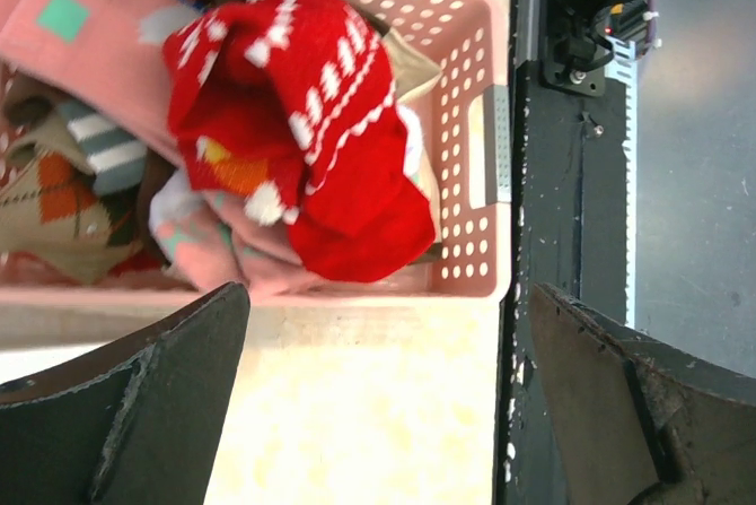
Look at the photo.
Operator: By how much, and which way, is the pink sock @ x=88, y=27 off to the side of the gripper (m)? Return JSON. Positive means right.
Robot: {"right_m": -0.14}
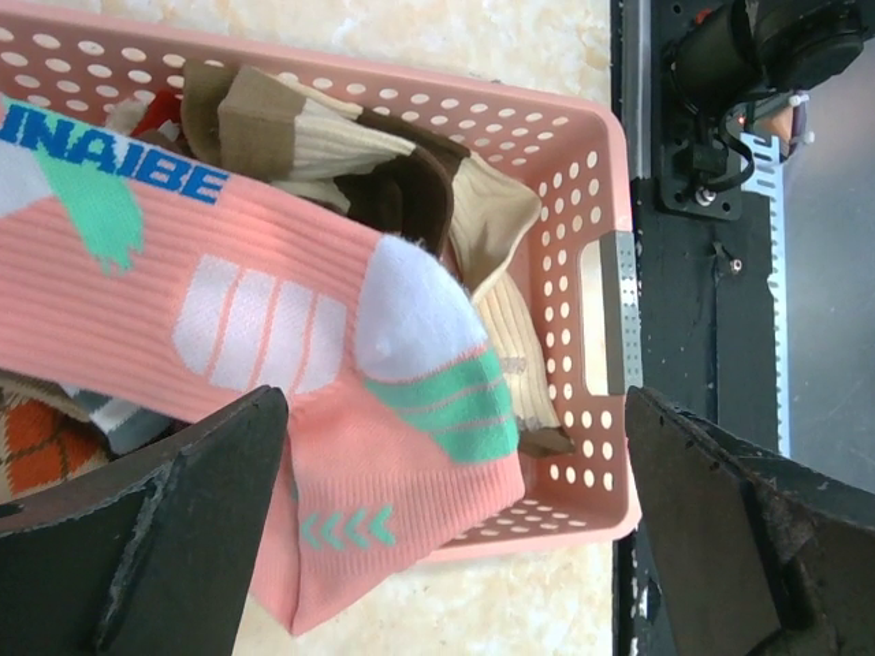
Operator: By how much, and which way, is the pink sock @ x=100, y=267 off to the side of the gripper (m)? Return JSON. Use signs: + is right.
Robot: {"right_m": -0.11}
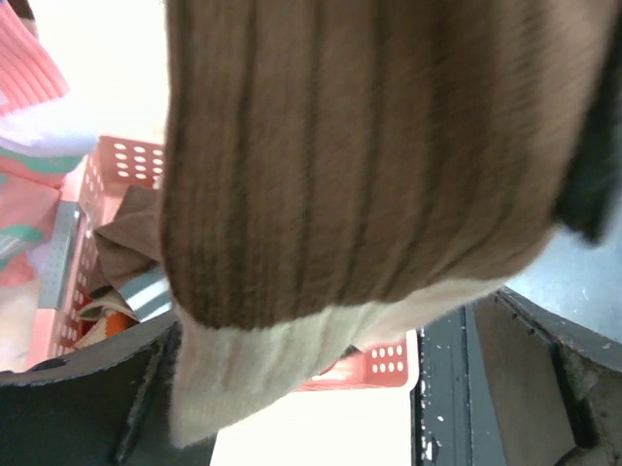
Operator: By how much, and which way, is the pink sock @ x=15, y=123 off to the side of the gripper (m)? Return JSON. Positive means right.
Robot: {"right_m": -0.19}
